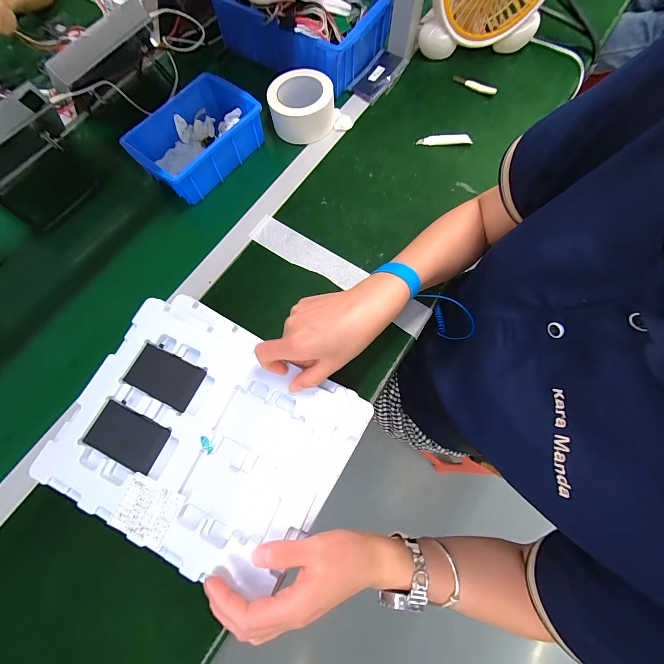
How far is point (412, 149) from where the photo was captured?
51.0cm

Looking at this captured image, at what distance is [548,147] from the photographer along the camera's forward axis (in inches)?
9.42

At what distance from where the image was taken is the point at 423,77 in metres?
0.557

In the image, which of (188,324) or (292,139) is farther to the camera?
(292,139)

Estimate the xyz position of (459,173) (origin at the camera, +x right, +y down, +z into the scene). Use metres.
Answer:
(0.219, -0.271, 0.491)

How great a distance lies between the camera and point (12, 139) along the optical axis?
0.439m

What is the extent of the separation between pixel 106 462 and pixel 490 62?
89.6 centimetres

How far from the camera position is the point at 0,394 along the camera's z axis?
455 mm

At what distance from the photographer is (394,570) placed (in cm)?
27.2

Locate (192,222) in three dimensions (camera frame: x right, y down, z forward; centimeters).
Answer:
(-24.8, -19.5, 51.0)

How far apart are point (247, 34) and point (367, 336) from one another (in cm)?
60.3

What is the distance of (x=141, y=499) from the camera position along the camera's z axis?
0.284 metres

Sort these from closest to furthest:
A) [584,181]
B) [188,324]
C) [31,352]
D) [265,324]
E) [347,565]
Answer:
[584,181], [347,565], [188,324], [265,324], [31,352]

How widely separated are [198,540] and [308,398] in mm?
168

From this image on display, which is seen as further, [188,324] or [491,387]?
[188,324]

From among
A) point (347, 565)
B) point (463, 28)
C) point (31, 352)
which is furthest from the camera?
point (463, 28)

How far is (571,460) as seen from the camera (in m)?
0.195

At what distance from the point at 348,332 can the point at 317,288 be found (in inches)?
7.23

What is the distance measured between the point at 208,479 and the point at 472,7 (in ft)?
2.776

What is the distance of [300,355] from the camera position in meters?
0.270

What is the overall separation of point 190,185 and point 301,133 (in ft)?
0.691

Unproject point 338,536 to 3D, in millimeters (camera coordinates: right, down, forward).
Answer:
(6, 189, 264)

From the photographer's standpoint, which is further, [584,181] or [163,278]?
[163,278]
